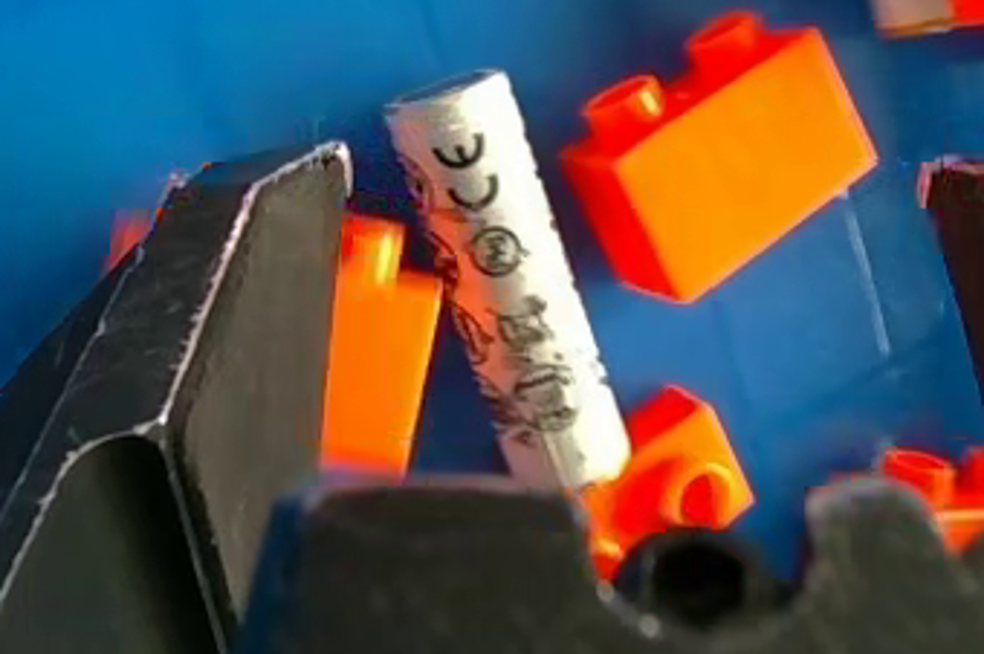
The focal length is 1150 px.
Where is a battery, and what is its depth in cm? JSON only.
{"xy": [461, 140], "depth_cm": 12.0}
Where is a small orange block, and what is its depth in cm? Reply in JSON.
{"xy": [684, 481], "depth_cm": 13.7}
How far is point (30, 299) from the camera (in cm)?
11.4
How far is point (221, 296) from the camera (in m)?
0.07
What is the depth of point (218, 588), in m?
0.07
